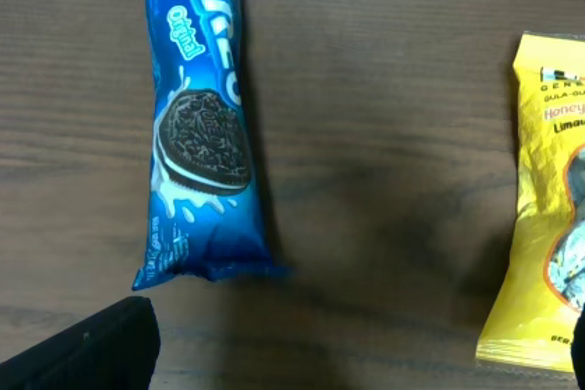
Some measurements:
### How far forward of the tool tip is the blue Oreo pack at (205, 217), along the tool axis? (in mm) Reply in plain English.
The forward offset of the blue Oreo pack at (205, 217) from the gripper's fingertips along the tool axis is 66 millimetres.

### The blue Oreo pack at (205, 217) left of the gripper?
yes

